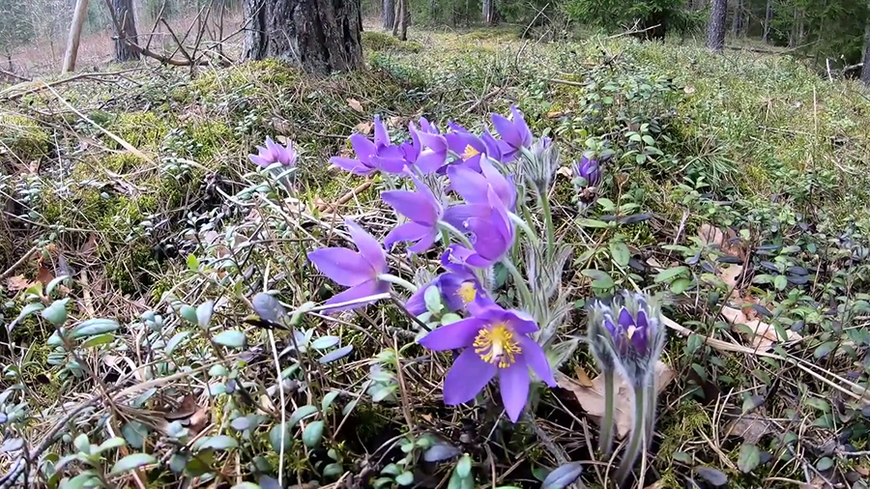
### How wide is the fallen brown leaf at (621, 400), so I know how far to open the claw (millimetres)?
My estimate is 33 mm.

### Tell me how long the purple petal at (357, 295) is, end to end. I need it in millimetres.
Looks like 33 mm.

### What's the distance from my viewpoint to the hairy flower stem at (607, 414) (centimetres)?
Approximately 33.0 cm.

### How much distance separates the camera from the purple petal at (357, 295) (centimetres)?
34.1 cm, roughly.

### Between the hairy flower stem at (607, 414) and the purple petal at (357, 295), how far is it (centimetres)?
Somewhere around 12.7 cm.

